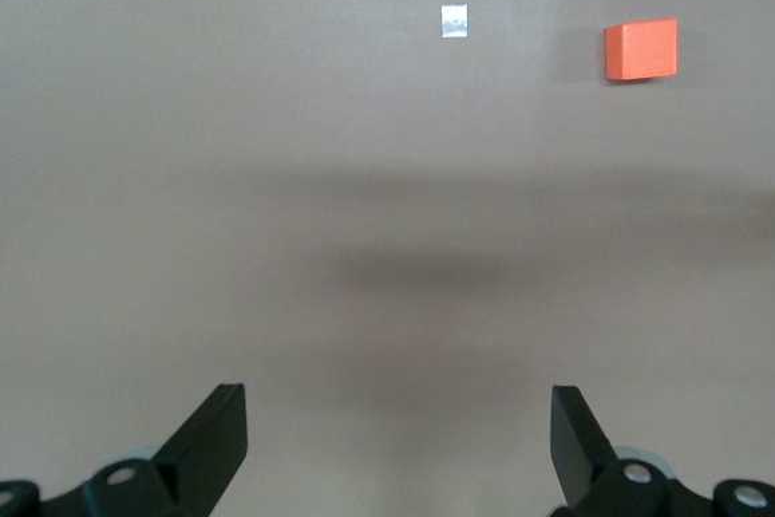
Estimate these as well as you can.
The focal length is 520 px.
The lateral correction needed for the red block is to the right.
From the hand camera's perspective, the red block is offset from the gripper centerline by 172 mm up.
